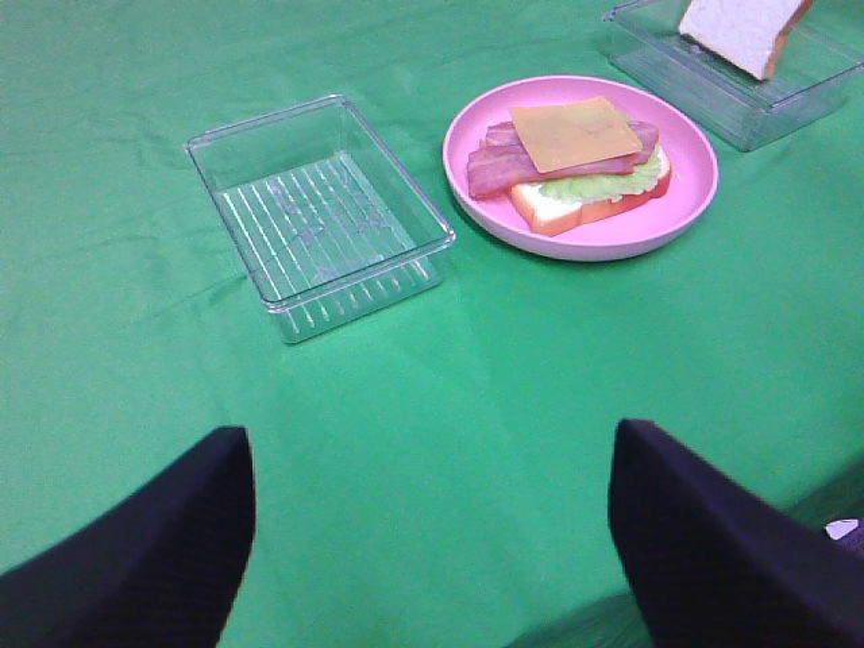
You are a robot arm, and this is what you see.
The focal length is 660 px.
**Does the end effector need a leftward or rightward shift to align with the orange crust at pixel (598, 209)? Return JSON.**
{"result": "right"}

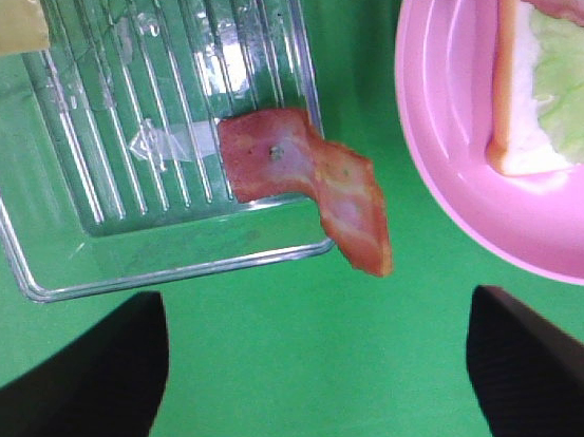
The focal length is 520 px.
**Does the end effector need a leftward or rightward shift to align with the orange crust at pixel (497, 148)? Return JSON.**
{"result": "right"}

